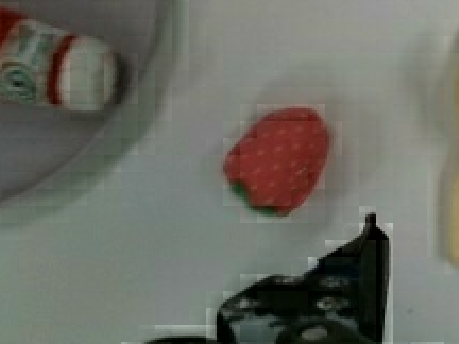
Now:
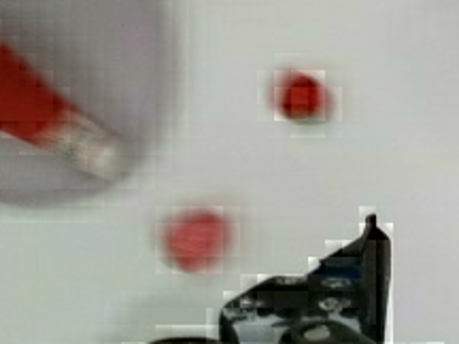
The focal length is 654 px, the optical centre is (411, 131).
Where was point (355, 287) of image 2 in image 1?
on the gripper
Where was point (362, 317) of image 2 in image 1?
on the gripper
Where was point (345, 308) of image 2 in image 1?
on the gripper
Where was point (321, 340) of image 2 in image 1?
on the gripper
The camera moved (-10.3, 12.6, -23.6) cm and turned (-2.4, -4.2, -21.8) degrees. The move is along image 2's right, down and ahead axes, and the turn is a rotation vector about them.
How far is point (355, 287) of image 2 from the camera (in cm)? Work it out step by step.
In image 1: it moves with the camera, so can't triangulate
Depth by eye ≈ 12.0 cm
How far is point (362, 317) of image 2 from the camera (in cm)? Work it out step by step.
In image 1: it moves with the camera, so can't triangulate
Depth by eye ≈ 11.2 cm
